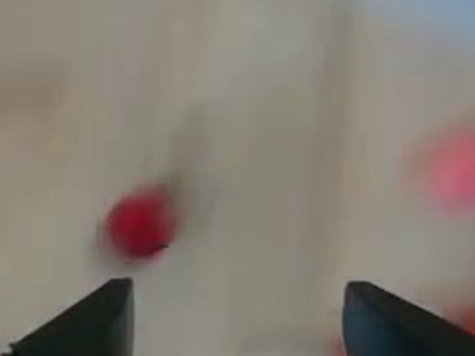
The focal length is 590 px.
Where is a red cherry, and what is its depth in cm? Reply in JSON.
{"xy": [139, 217], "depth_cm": 20.9}
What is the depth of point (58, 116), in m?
0.20
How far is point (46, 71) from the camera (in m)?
0.20
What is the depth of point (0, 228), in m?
0.21
